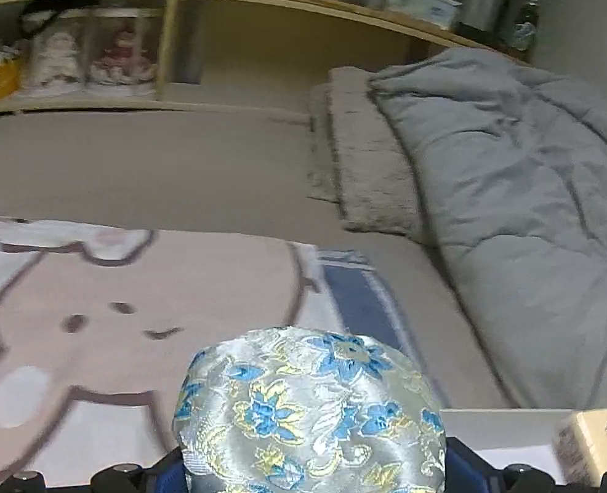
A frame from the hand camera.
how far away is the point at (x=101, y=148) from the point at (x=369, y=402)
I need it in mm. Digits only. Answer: 792
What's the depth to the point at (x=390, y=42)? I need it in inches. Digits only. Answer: 48.1
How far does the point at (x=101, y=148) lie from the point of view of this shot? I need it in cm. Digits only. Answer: 77.3
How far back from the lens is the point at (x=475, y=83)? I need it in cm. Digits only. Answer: 69.1
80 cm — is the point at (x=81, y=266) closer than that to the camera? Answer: Yep.
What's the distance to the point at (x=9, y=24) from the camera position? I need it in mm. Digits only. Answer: 986
